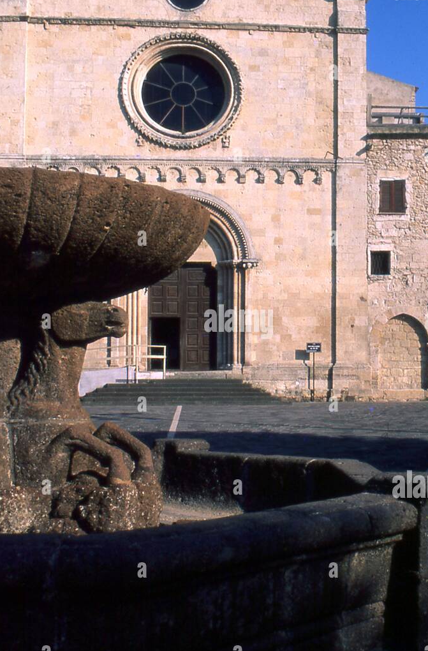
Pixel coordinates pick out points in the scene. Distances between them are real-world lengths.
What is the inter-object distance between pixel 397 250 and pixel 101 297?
1949 centimetres

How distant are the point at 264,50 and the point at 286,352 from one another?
28.3 feet

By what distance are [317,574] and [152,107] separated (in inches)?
850

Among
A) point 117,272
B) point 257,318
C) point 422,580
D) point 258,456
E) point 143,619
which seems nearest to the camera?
point 143,619

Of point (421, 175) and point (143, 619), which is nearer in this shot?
point (143, 619)

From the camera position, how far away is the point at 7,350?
442cm

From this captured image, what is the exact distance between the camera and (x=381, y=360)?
22952mm

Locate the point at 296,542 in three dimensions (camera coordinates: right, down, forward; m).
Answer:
(0.30, 0.80, 2.91)

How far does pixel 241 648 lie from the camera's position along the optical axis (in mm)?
2823

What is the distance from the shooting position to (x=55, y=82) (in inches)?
890

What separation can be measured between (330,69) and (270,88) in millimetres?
1817

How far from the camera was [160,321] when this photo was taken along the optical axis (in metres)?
24.1

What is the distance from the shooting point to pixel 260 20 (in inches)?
907

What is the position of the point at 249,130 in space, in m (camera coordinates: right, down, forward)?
(1.01, -5.51, 22.78)

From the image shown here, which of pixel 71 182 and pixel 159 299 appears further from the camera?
pixel 159 299

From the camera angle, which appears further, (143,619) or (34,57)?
(34,57)

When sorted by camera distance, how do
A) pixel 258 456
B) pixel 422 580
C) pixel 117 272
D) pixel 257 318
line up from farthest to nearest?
1. pixel 257 318
2. pixel 258 456
3. pixel 117 272
4. pixel 422 580

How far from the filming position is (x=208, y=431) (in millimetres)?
12975

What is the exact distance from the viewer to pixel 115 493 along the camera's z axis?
386 centimetres

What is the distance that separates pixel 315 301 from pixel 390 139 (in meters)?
5.27

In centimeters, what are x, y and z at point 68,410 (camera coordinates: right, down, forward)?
(-78, 46, 432)

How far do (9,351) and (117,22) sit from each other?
2035cm

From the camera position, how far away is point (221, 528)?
279 centimetres
